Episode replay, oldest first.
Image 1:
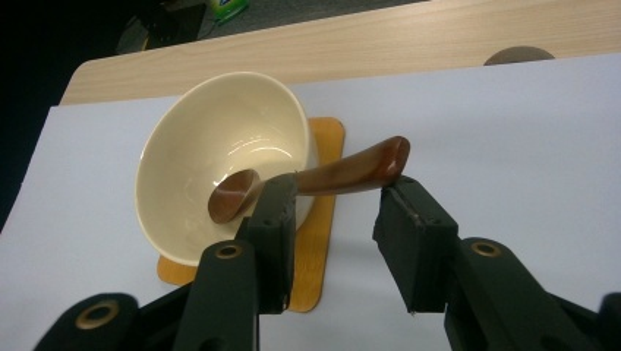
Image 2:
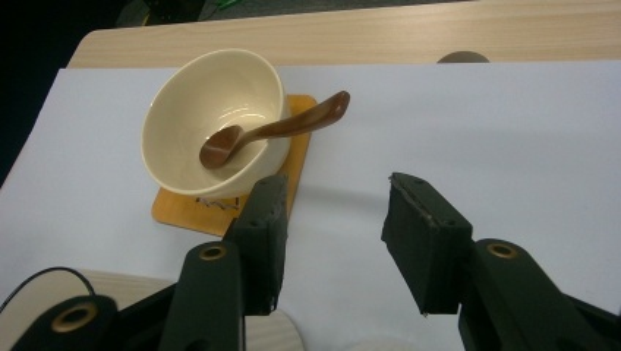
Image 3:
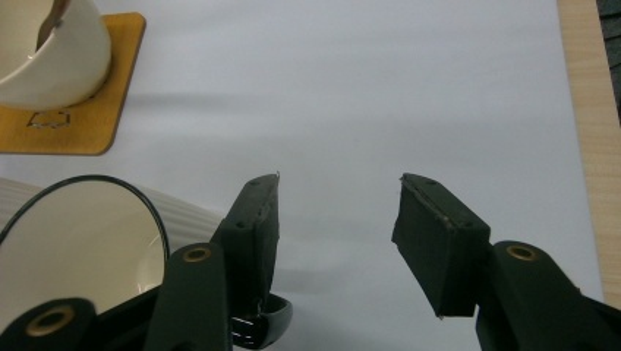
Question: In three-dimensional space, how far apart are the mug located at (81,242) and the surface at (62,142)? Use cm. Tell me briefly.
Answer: approx 14.8 cm

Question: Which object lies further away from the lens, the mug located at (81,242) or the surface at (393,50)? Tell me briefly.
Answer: Farther: the surface at (393,50)

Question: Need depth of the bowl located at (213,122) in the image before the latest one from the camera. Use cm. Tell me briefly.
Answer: About 28.8 cm.

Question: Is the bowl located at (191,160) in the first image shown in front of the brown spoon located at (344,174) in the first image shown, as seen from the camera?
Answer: no

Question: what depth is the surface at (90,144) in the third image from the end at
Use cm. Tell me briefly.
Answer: Roughly 35.2 cm.

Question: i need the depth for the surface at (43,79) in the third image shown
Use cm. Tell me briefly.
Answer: Approximately 22.0 cm.

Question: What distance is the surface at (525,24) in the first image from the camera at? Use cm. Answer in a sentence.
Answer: I'd say 24.1 cm.

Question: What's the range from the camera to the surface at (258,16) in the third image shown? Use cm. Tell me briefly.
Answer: 26.9 cm, roughly.

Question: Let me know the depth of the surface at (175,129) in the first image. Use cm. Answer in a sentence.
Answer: The camera is 21.8 cm from the surface at (175,129) in the first image.

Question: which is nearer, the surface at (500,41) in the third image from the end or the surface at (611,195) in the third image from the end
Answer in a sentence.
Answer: It's the surface at (611,195) in the third image from the end.

